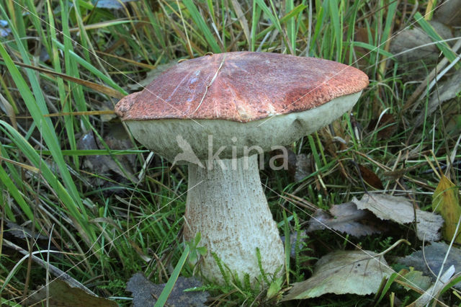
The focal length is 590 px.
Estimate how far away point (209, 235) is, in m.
0.357
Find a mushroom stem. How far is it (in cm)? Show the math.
Position in the image: (233, 218)
Endpoints: (212, 161), (254, 280)
Size in the image = sqrt((254 - 212)**2 + (280 - 161)**2) = 126 px
True size ~ 7.6 cm
Distance = focal length * true size / size in the image = 590 * 7.6 / 126 = 35.6 cm
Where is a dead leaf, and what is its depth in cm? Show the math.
Position in the image: (343, 274)
Endpoints: (283, 299), (387, 264)
Size in the image = sqrt((387 - 283)**2 + (299 - 264)**2) = 110 px
True size ~ 6.2 cm
Distance = focal length * true size / size in the image = 590 * 6.2 / 110 = 33.3 cm
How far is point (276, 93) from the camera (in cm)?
29.9
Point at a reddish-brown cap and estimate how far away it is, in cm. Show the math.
Position in the image: (240, 86)
Endpoints: (117, 104), (366, 76)
Size in the image = sqrt((366 - 117)**2 + (104 - 76)**2) = 251 px
True size ~ 13.0 cm
Distance = focal length * true size / size in the image = 590 * 13.0 / 251 = 30.6 cm
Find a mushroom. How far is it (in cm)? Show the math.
Position in the image: (234, 138)
Endpoints: (202, 272), (266, 54)
Size in the image = sqrt((266 - 202)**2 + (272 - 54)**2) = 227 px
True size ~ 12.0 cm
Distance = focal length * true size / size in the image = 590 * 12.0 / 227 = 31.2 cm
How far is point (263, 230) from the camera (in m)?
0.361
